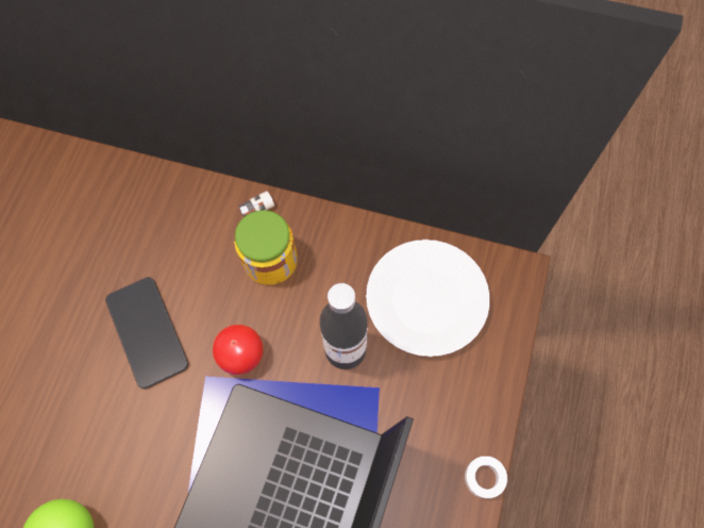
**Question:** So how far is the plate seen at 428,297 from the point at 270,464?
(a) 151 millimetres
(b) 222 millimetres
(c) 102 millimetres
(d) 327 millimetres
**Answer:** d

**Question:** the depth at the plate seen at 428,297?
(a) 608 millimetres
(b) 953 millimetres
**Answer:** b

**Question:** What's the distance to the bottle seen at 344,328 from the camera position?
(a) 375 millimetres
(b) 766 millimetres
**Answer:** b

